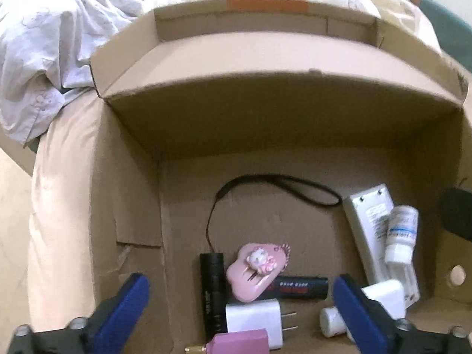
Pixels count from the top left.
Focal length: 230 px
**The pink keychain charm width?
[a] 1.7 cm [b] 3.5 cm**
[b]

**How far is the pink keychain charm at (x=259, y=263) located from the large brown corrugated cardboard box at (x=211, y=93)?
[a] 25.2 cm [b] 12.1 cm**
[b]

